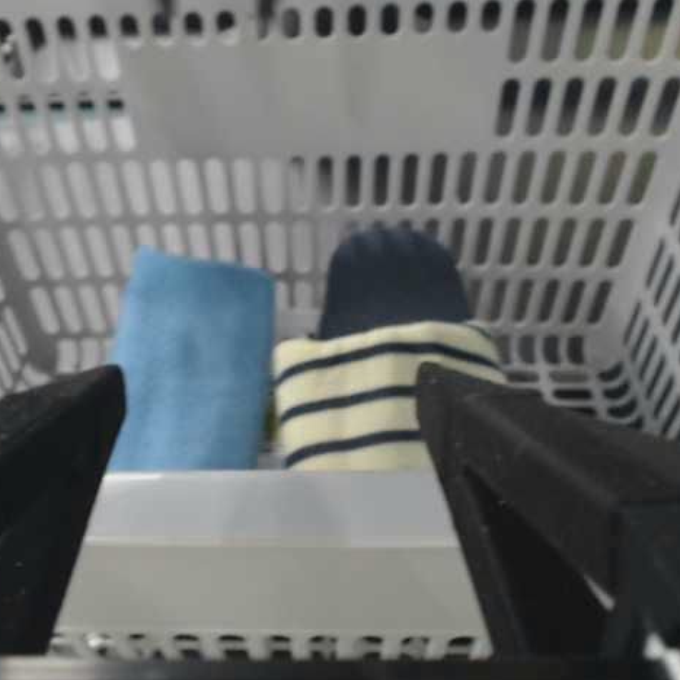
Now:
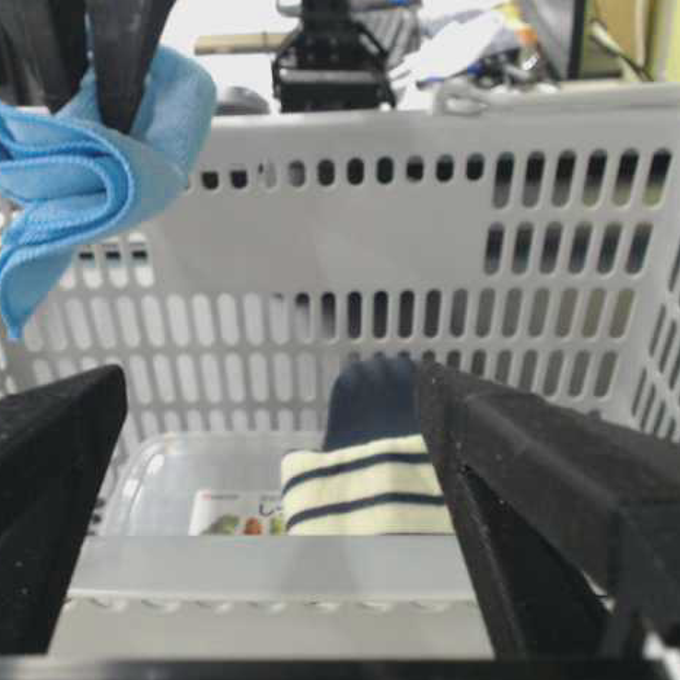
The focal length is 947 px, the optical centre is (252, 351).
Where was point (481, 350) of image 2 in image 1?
[488, 218]
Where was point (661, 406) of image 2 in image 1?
[679, 281]
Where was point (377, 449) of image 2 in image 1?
[378, 338]
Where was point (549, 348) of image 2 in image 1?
[561, 216]
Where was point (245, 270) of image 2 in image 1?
[234, 132]
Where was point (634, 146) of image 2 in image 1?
out of view
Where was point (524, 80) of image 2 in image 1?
out of view
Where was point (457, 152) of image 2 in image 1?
out of view
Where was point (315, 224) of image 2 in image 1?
[311, 82]
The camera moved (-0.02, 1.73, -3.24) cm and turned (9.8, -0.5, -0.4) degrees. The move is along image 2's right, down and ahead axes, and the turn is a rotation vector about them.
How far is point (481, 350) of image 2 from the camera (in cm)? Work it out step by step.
Same point in image 1: (488, 218)
Lens distortion: small
Without the rotation = (488, 218) rotated by (-9.8, 0.5, 0.4) degrees = (495, 382)
Shift in y = 382 - 350 = 32 px
Pixels from centre = 382 - 351 = 31 px
Depth = (focal length * move down - pixels from centre * move ahead) / shift = (947 * 1.73 - 31 * (-3.24)) / 32 = (1638.31 - (-100.44)) / 32 = 1738.75 / 32 = 54.3 cm
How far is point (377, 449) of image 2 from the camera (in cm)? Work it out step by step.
Same point in image 1: (378, 338)
Lens distortion: small
Without the rotation = (378, 338) rotated by (-9.8, 0.5, 0.4) degrees = (388, 502)
Shift in y = 502 - 449 = 53 px
Pixels from centre = 502 - 351 = 151 px
Depth = (focal length * move down - pixels from centre * move ahead) / shift = (947 * 1.73 - 151 * (-3.24)) / 53 = (1638.31 - (-489.24)) / 53 = 2127.55 / 53 = 40.1 cm
